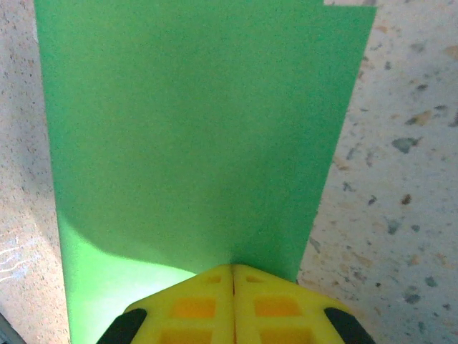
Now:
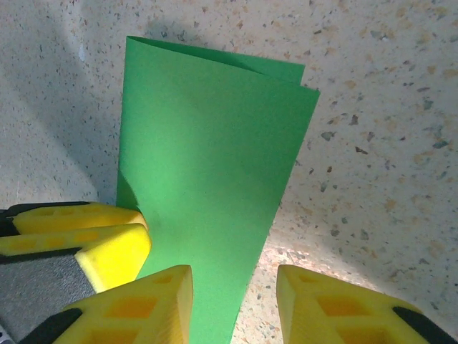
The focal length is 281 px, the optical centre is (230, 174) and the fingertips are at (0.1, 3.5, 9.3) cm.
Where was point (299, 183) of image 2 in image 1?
[349, 218]
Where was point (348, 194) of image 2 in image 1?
[442, 242]
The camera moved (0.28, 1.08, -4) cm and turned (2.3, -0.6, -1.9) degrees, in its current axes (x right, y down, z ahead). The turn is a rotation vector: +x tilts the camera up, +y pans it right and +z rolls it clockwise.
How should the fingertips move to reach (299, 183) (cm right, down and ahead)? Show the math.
Same point in image 1: (349, 218)
Lens distortion: small
Without the rotation = (349, 218) rotated by (-2.3, 0.6, 1.9) degrees = (352, 234)
Disparity in x = 352 - 299 = 53 px
Pixels from centre = 352 - 230 = 122 px
Depth = (focal length · move right - pixels from centre · move ahead) / disparity = (281 · 0.28 - 122 · (-4)) / 53 = (78.68 - (-488)) / 53 = 566.68 / 53 = 10.7 cm
Right of the camera = (x - centre x) · depth / focal length = (299 - 230) · 10.7 / 281 = 2.6 cm
Down from the camera = (y - centre y) · depth / focal length = (183 - 174) · 10.7 / 281 = 0.3 cm
Offset = (right, down, depth) - fingertips = (2.6, 0.3, 10.7) - (0.1, 3.5, 9.3) = (2.5, -3.2, 1.4) cm
Between the fingers? no
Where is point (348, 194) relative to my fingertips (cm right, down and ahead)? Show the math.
Same point in image 1: (442, 242)
Lens distortion: small
Without the rotation = (442, 242) rotated by (-2.3, 0.6, 1.9) degrees = (446, 262)
Disparity in x = 446 - 348 = 98 px
Pixels from centre = 446 - 230 = 216 px
Depth = (focal length · move right - pixels from centre · move ahead) / disparity = (281 · 0.28 - 216 · (-4)) / 98 = (78.68 - (-864)) / 98 = 942.68 / 98 = 9.6 cm
Right of the camera = (x - centre x) · depth / focal length = (348 - 230) · 9.6 / 281 = 4.0 cm
Down from the camera = (y - centre y) · depth / focal length = (194 - 174) · 9.6 / 281 = 0.7 cm
Offset = (right, down, depth) - fingertips = (4.0, 0.7, 9.6) - (0.1, 3.5, 9.3) = (3.9, -2.8, 0.3) cm
Between the fingers? no
